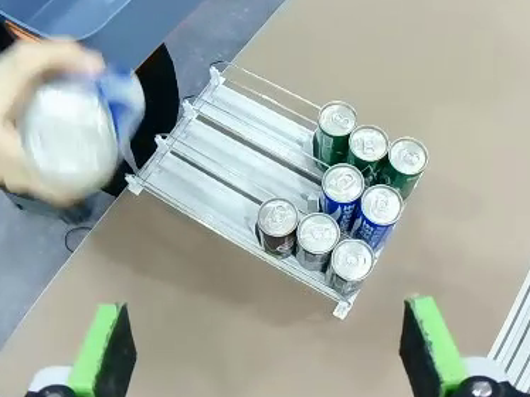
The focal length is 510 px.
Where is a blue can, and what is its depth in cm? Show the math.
Pixel: (381, 203)
Opposite edges: (359, 206), (393, 225)
Span in the image = √((393 - 359)² + (225 - 206)²) = 39 px
Real span ≈ 4.7 cm
Distance from the camera = focal length × real span / span in the image = 510 × 4.7 / 39 = 61.5 cm
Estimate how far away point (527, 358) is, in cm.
75.3
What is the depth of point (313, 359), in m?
0.657
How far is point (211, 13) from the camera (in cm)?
214.0
